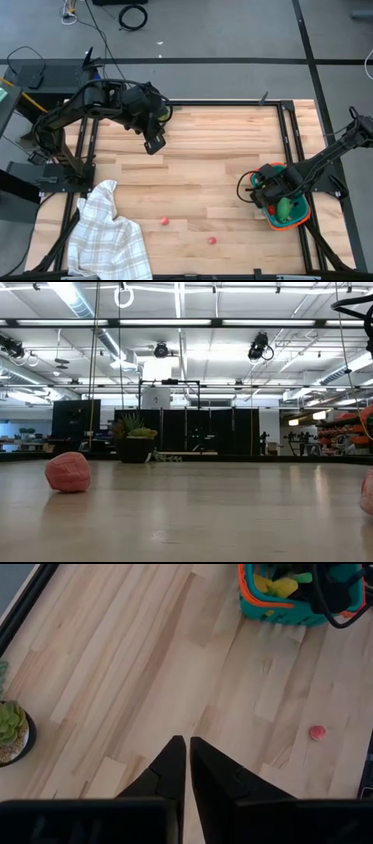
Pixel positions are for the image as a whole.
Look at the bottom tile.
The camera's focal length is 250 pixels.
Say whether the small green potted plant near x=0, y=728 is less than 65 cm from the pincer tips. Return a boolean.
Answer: true
